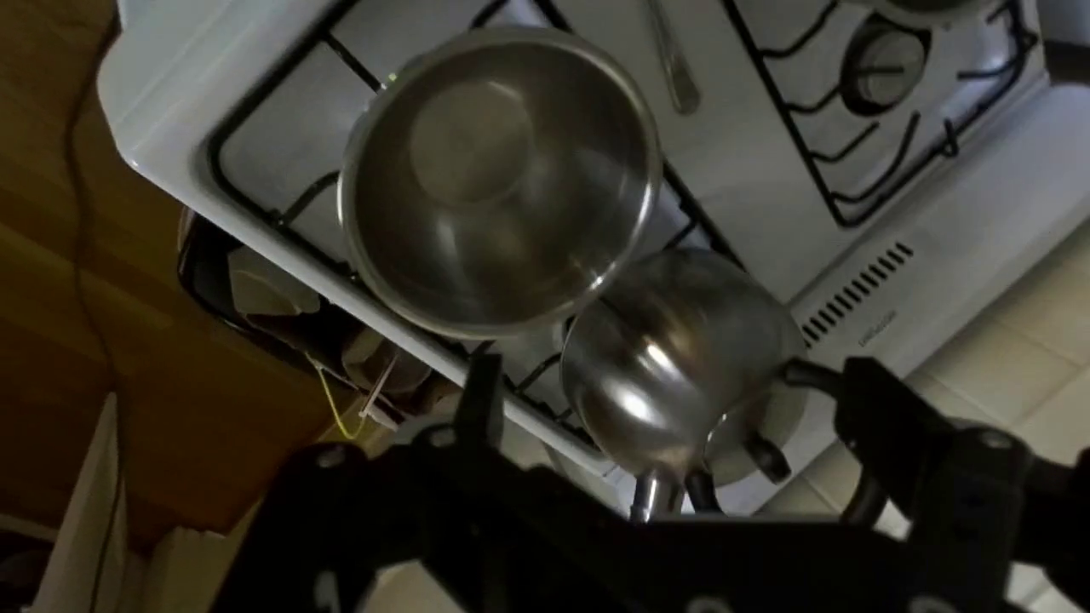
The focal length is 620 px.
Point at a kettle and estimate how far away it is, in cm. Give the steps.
Position in the image: (673, 340)
Endpoints: (590, 435), (795, 321)
Size in the image = √((795 - 590)² + (435 - 321)²) = 235 px
Actual size ≈ 17.9 cm
Depth = focal length · actual size / size in the image = 620 · 17.9 / 235 = 47.2 cm
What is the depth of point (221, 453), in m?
1.504
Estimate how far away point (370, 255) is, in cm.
32.2
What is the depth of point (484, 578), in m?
0.099
